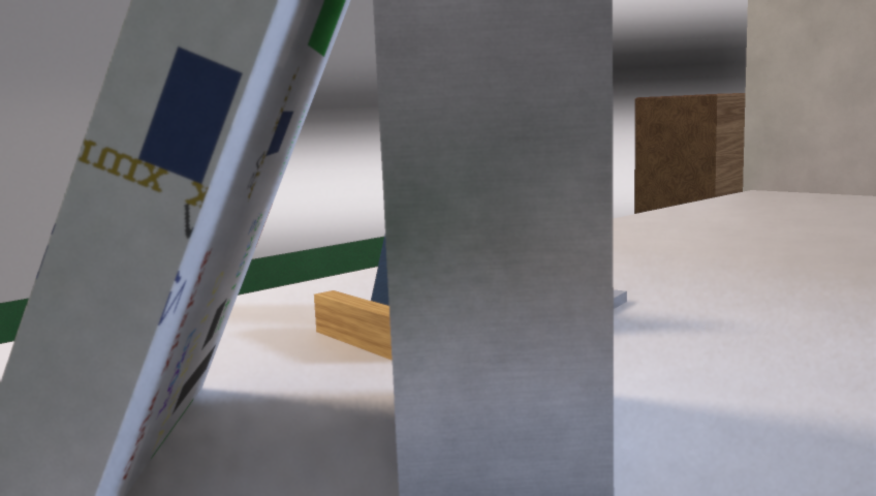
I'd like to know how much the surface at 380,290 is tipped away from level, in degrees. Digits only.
63
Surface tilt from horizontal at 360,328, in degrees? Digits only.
90
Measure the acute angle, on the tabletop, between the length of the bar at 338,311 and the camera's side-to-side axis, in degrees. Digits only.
51
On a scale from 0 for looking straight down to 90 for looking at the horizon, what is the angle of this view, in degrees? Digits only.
80
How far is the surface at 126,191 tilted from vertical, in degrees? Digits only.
0
